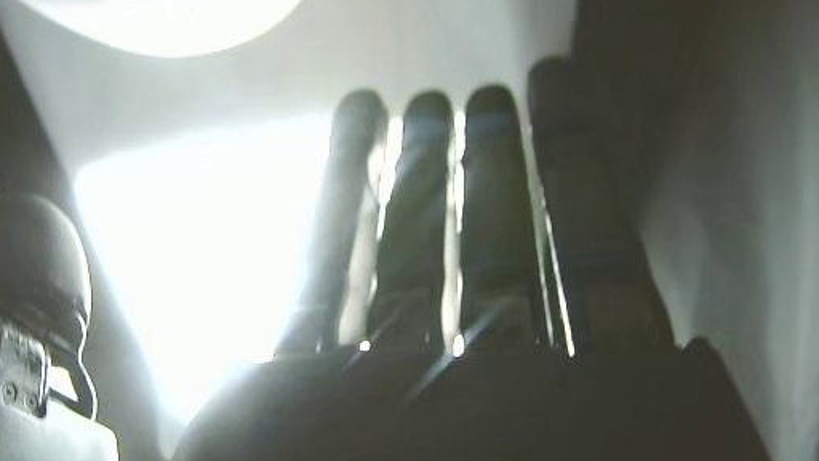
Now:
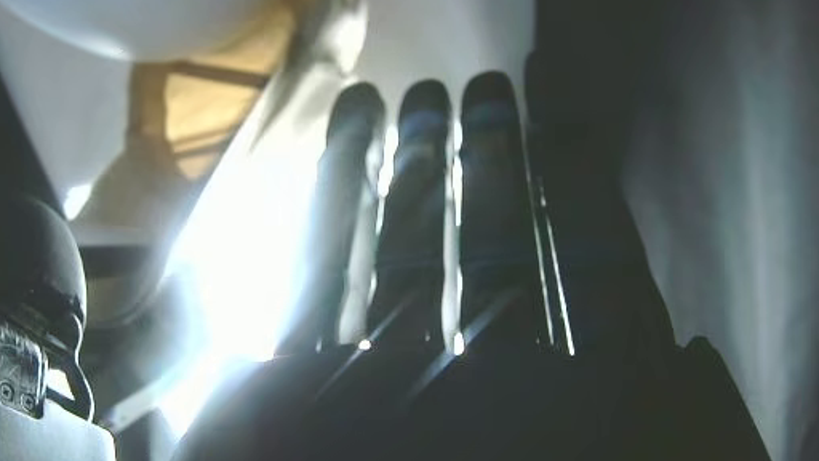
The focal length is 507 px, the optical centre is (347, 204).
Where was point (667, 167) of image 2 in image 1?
[711, 169]
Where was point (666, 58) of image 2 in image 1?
[714, 55]
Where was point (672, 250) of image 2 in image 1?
[713, 256]
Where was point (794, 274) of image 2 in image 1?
out of view
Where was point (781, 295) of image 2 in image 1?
out of view
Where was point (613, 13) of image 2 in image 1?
[657, 7]
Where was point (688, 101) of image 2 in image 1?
[737, 101]
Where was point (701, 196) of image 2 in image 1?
[747, 201]
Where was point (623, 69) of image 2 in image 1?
[665, 66]
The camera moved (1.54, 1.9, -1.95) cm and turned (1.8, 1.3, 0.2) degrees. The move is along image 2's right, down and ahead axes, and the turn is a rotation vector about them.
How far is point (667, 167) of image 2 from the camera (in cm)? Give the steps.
Same point in image 1: (711, 169)
Lens distortion: too large to triangulate
Depth by eye ≈ 52.0 cm
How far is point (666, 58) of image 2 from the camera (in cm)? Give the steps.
Same point in image 1: (714, 55)
Lens distortion: too large to triangulate
Depth by eye ≈ 48.3 cm
